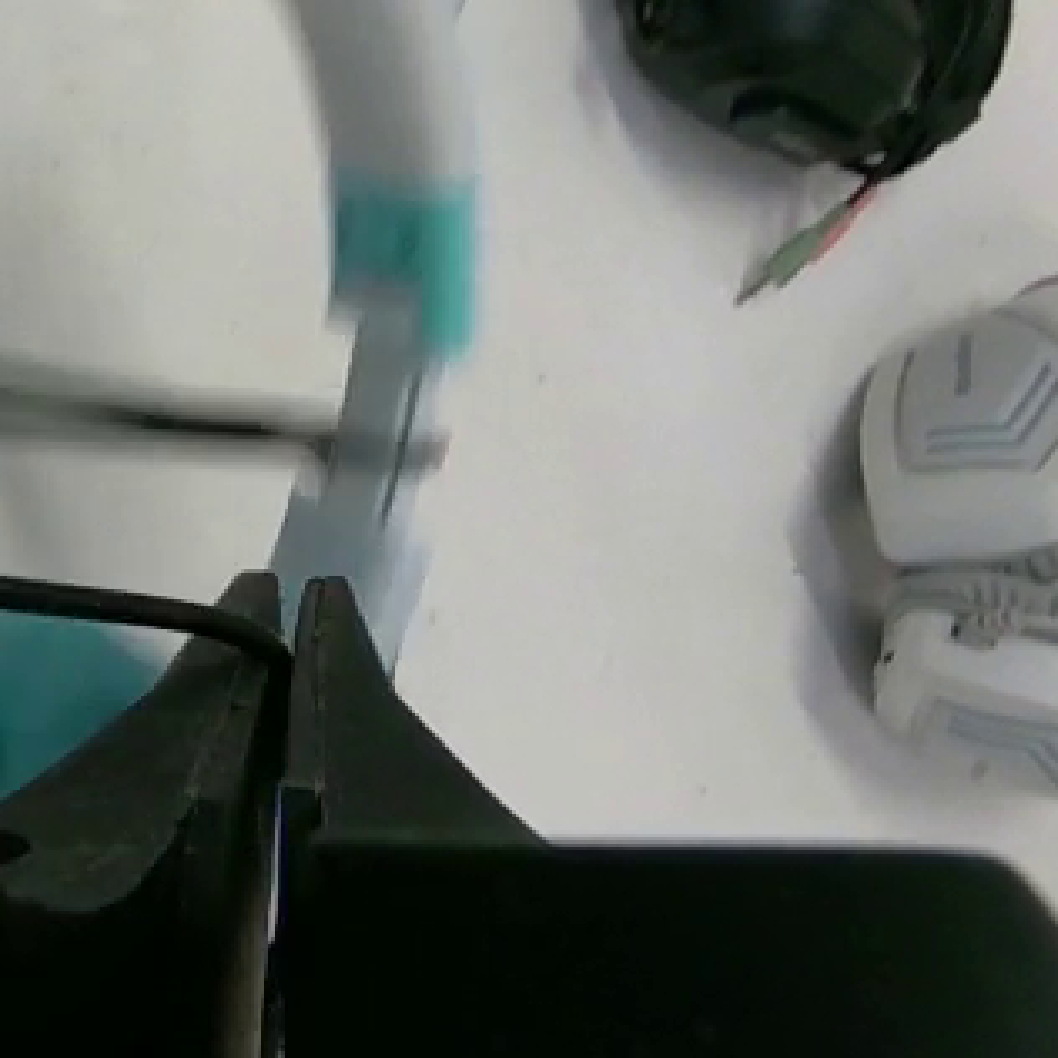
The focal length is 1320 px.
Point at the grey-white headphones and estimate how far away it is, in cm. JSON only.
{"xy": [1032, 443], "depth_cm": 41.2}
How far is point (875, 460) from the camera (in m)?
0.44
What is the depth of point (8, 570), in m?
0.32
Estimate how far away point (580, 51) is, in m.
0.42
